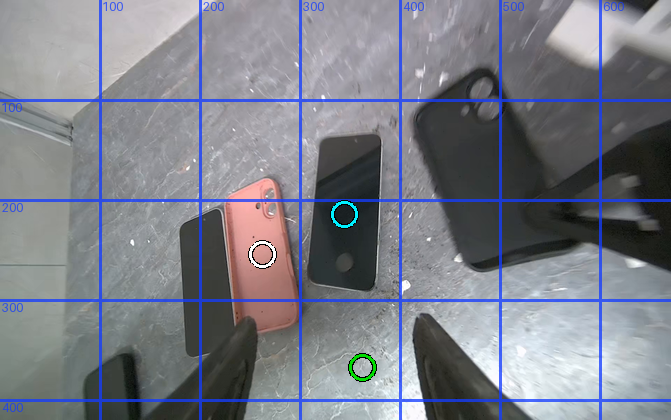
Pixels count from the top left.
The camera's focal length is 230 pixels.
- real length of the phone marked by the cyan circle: 15.1 cm
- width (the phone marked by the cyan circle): 7.0 cm
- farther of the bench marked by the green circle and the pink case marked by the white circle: the pink case
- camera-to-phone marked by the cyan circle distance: 24.2 cm
